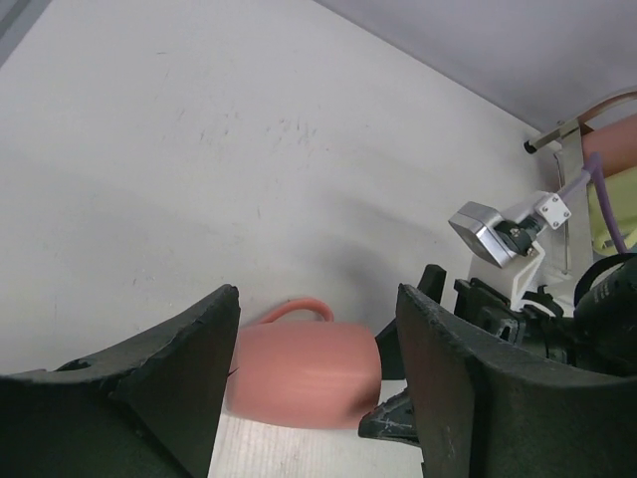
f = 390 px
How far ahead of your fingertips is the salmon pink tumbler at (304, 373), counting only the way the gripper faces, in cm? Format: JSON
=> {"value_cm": 2.0}
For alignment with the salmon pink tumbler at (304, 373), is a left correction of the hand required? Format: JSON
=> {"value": true}
